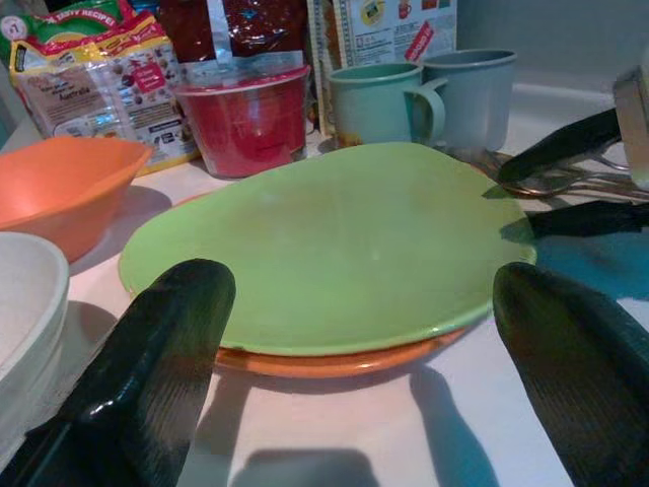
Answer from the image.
Question: How far does the surface at (x=553, y=287) sit from the orange plate located at (x=326, y=360) (cm)? Format: JSON
Answer: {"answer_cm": 8.2}

Question: How far is the surface at (x=456, y=386) located from the surface at (x=445, y=127) (cm)? Format: JSON
Answer: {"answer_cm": 26.0}

Question: So how far is the surface at (x=159, y=132) from the surface at (x=231, y=62) (cm)? Format: JSON
Answer: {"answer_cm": 10.4}

Question: distance from camera to the orange plate located at (x=326, y=360) (cm)? Format: JSON
Answer: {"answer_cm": 14.1}

Question: The surface at (x=314, y=149) to the surface at (x=301, y=360), how far (cm)? Format: JSON
Answer: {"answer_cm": 32.0}

Question: Would you say the surface at (x=456, y=386) lies more than 37 centimetres from where the camera is? Format: JSON
Answer: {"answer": false}

